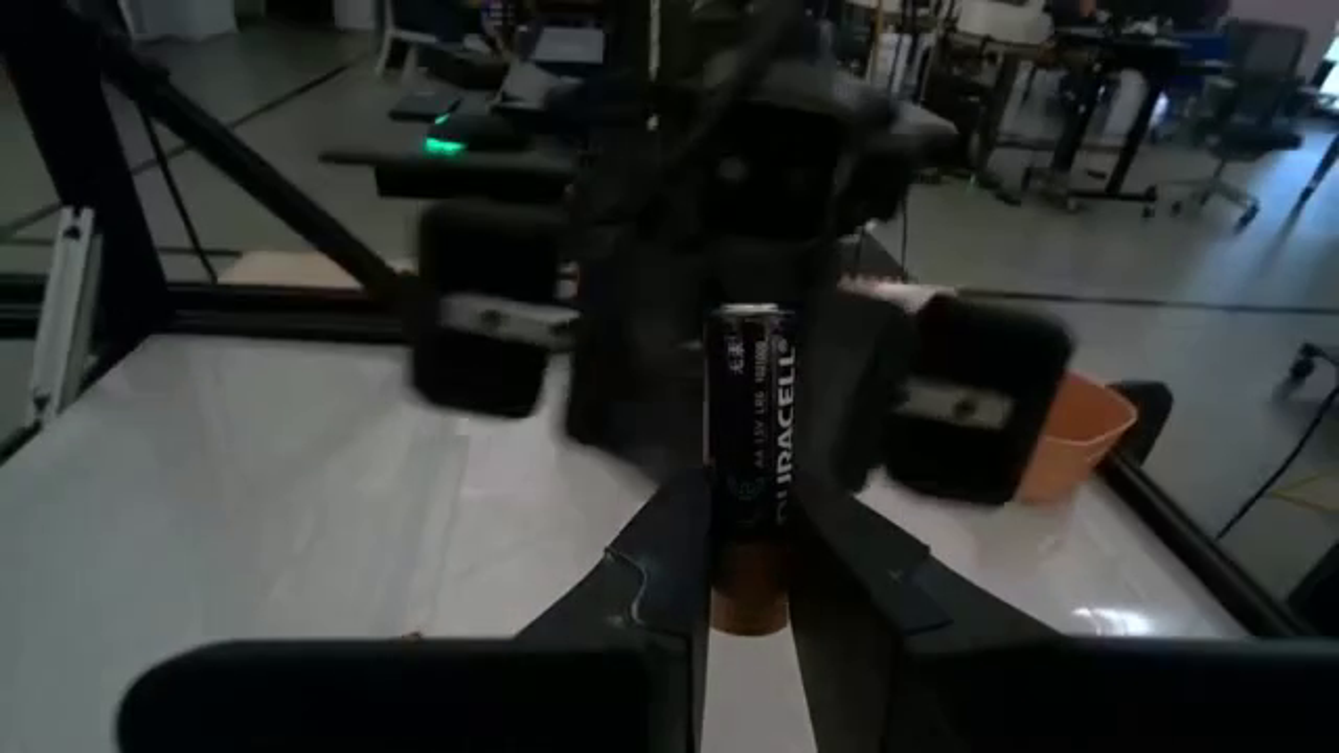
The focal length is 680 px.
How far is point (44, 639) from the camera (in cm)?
31.1
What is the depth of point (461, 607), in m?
0.347
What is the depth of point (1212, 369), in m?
2.471
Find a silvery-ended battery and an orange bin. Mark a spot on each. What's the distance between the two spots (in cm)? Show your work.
Silvery-ended battery: at (750, 327), depth ≈ 9.6 cm
Orange bin: at (1091, 417), depth ≈ 49.2 cm
Difference in the image plane ≈ 29.4 cm
Depth difference = 49.2 - 9.6 = 39.6 cm
Distance = √(difference in the image plane² + depth difference²) = √(29.4² + 39.6²) = 49.3 cm
